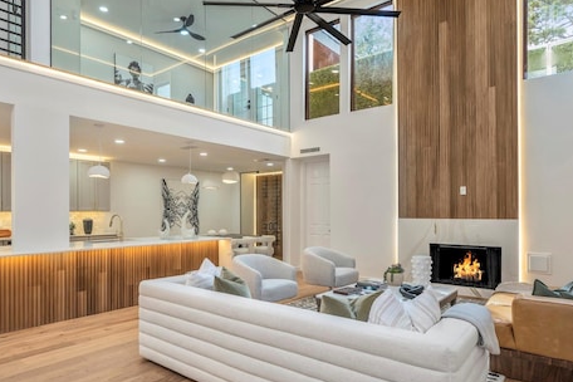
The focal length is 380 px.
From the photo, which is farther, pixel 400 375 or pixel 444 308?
pixel 444 308

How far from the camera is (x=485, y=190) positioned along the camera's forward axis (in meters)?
5.88

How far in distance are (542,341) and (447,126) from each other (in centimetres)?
400

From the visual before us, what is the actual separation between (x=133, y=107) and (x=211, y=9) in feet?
11.0

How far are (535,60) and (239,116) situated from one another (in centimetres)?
477

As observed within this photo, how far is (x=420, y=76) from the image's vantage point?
21.6 feet

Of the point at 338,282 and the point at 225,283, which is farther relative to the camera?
the point at 338,282

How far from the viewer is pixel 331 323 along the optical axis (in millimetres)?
2179

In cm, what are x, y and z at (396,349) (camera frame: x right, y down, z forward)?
(55, 80, 190)

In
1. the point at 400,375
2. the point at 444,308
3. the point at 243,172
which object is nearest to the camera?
the point at 400,375

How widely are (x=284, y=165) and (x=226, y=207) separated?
3.10 metres

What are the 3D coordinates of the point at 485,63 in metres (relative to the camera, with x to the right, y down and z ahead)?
(2.98, -1.90, 6.00)

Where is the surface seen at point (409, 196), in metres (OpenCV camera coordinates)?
(2.08, 0.11, 6.62)

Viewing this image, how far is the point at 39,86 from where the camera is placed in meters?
4.45

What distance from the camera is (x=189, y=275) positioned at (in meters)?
3.37

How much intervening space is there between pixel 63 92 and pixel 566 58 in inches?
262

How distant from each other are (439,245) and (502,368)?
125 inches

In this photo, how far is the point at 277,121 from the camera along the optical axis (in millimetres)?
8360

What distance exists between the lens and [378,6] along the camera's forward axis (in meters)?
7.33

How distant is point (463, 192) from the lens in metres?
6.09

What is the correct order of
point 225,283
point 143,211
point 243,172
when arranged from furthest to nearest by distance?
point 243,172, point 143,211, point 225,283

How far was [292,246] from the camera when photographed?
845 centimetres

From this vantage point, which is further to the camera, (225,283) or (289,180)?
(289,180)
